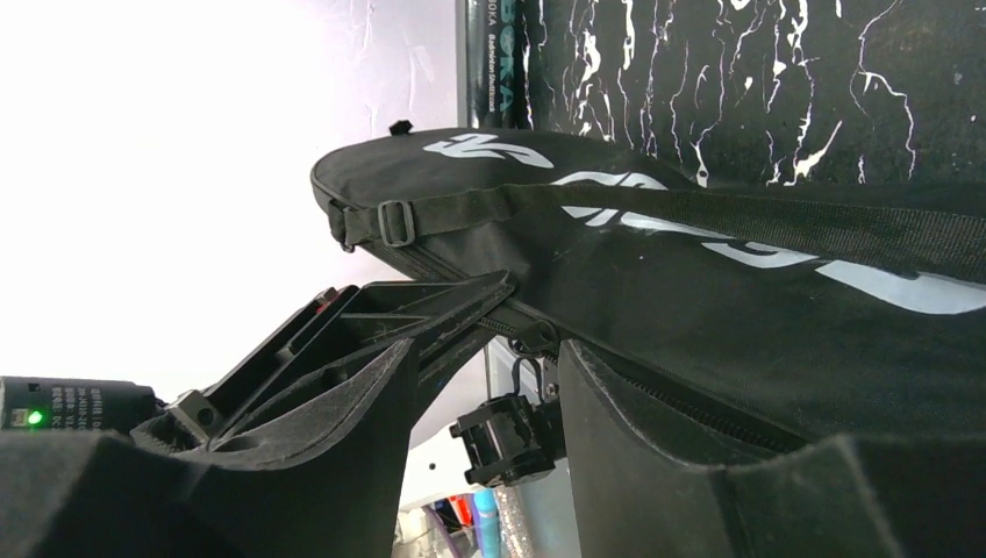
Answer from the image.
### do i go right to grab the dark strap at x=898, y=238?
Yes

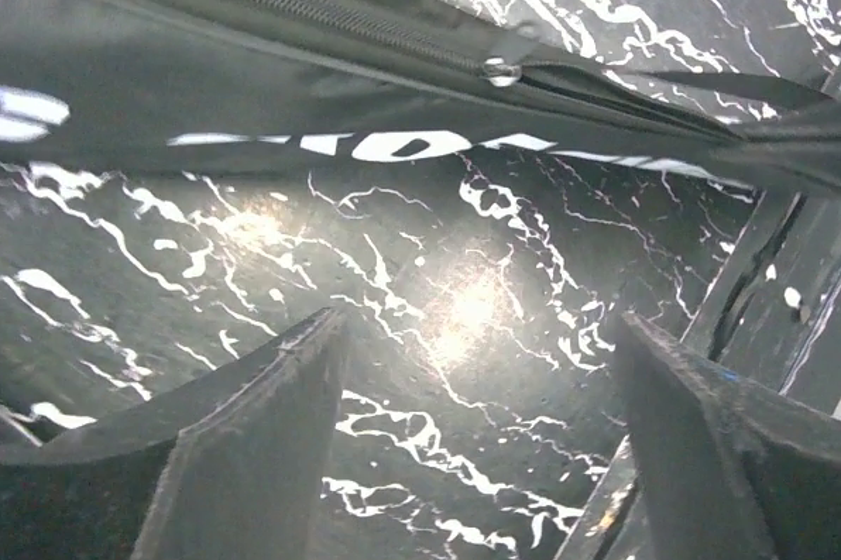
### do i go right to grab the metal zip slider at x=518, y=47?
Yes

